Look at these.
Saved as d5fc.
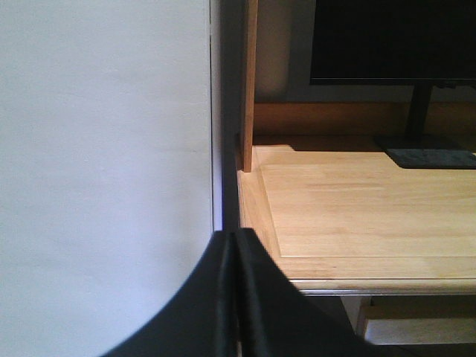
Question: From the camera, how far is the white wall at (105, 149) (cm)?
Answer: 68.5 cm

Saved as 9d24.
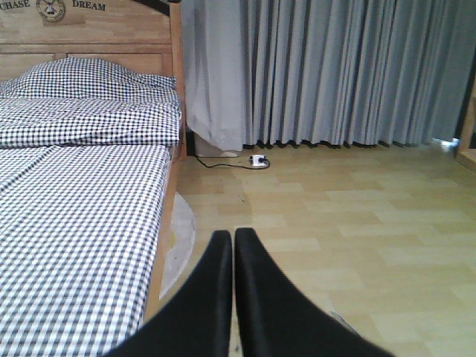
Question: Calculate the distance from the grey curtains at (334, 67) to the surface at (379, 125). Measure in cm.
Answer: 58.5 cm

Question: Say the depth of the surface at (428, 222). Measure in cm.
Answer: 192.3 cm

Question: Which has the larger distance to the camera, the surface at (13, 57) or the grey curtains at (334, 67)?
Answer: the grey curtains at (334, 67)

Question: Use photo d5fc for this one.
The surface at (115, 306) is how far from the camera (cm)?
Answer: 83.5 cm

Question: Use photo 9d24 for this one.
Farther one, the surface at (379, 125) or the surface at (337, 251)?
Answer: the surface at (379, 125)

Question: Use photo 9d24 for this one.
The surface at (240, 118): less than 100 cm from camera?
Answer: no

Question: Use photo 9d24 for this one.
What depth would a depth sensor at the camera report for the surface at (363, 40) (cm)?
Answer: 261.4 cm

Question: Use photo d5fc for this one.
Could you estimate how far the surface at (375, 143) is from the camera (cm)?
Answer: 85.8 cm

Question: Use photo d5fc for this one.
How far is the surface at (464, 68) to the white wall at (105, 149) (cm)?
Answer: 69.0 cm

